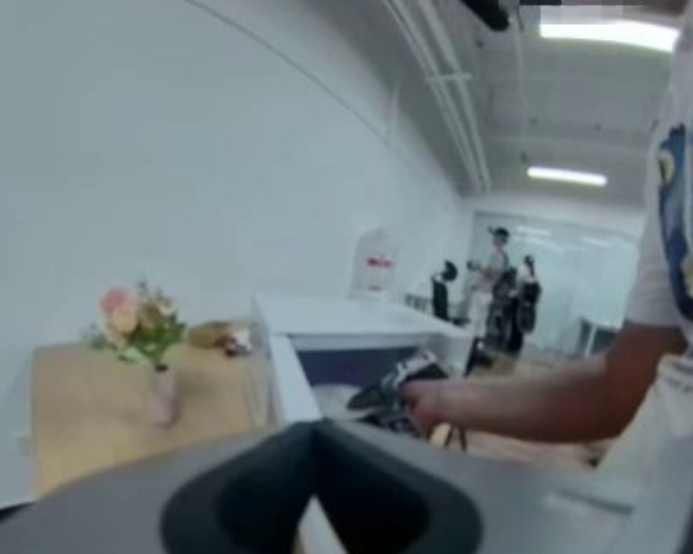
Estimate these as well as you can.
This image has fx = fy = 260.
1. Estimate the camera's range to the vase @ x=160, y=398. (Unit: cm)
40 centimetres
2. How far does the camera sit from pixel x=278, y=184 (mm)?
1297 millimetres
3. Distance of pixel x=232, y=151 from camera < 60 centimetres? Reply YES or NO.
NO
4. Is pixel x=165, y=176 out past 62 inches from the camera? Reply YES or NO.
NO
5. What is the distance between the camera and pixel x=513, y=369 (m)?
3.02 metres
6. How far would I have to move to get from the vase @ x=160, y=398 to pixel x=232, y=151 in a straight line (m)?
1.03 metres
